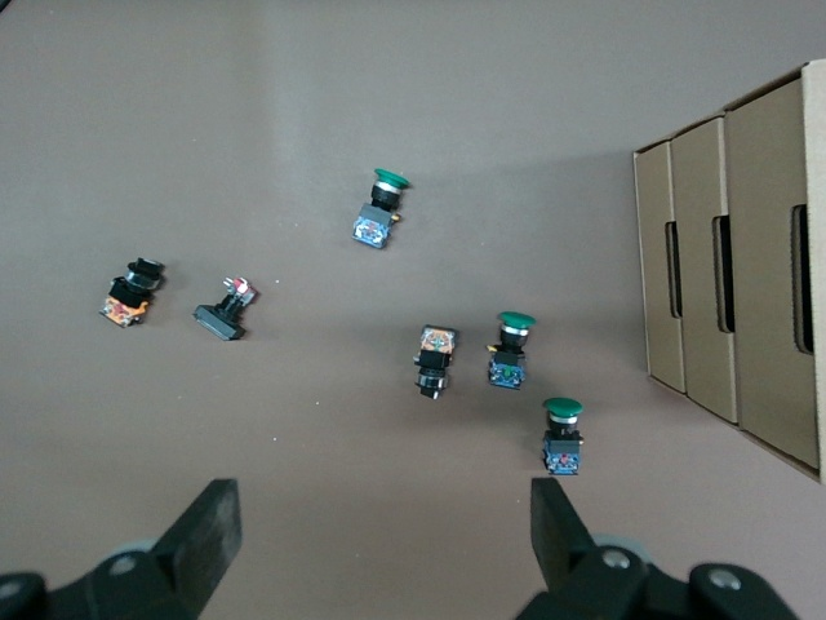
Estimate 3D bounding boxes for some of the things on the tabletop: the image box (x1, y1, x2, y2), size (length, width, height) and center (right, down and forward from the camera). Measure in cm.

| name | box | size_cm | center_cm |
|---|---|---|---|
| beige cardboard box | [671, 116, 737, 422] | [22.8, 1.6, 16.2] | [24.2, -3.7, 45.5] |
| green push button switch | [498, 311, 536, 329] | [3.4, 1.6, 2.7] | [11.1, 1.0, 53.7] |
| green push button switch | [543, 398, 583, 418] | [3.8, 1.7, 2.9] | [16.2, 10.6, 54.3] |

